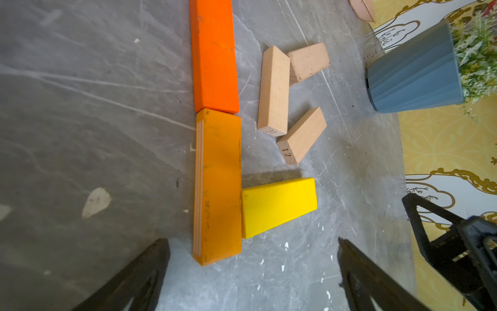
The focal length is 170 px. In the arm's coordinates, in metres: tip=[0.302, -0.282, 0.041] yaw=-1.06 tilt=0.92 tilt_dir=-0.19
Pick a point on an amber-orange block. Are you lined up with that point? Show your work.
Amber-orange block: at (218, 186)
Spot straight below the gripper: (230, 240)
Gap right in the image ≈ -0.009 m
Gap up in the image ≈ 0.031 m
Image right, in the arm's axes = (cos(yaw), sin(yaw)) = (cos(-1.06), sin(-1.06)) = (0.489, -0.872)
Image up, in the arm's axes = (-sin(yaw), cos(yaw)) = (0.872, 0.489)
Move = gap right × image right + gap up × image up = -0.009 × (0.489, -0.872) + 0.031 × (0.872, 0.489) = (0.023, 0.023) m
Goal = tip + move = (0.302, -0.282) + (0.023, 0.023) = (0.325, -0.259) m
Length of the move = √(0.023² + 0.023²) = 0.033 m
Lined up (within 0.02 m)? 0.033 ≥ 0.02, so no
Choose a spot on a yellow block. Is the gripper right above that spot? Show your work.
Yellow block: at (278, 206)
Spot straight below the gripper: (230, 240)
Gap right in the image ≈ 0.044 m
Gap up in the image ≈ 0.017 m
Image right, in the arm's axes = (cos(yaw), sin(yaw)) = (cos(-1.06), sin(-1.06)) = (0.489, -0.872)
Image up, in the arm's axes = (-sin(yaw), cos(yaw)) = (0.872, 0.489)
Move = gap right × image right + gap up × image up = 0.044 × (0.489, -0.872) + 0.017 × (0.872, 0.489) = (0.036, -0.030) m
Goal = tip + move = (0.302, -0.282) + (0.036, -0.030) = (0.338, -0.312) m
Length of the move = √(0.036² + (-0.030)²) = 0.047 m
Lined up (within 0.02 m)? 0.047 ≥ 0.02, so no
